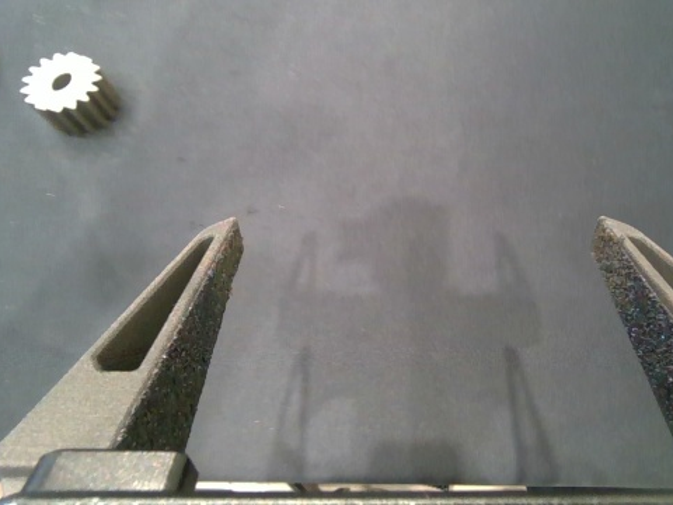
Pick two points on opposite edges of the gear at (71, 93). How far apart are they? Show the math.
Actual span: about 4.2 cm
Edge pixels: (49, 119), (96, 64)
Span in pixels = sqrt((96 - 49)^2 + (119 - 64)^2) = 72 px
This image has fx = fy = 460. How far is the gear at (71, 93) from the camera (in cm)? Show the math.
Depth = focal length * actual span / span in pixels = 460 * 4.2 / 72 = 26.8 cm
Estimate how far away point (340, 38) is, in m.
0.305
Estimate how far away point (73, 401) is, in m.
0.070
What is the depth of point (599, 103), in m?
0.283
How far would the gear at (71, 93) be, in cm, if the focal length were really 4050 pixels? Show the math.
Depth = focal length * actual span / span in pixels = 4050 * 4.2 / 72 = 236.2 cm
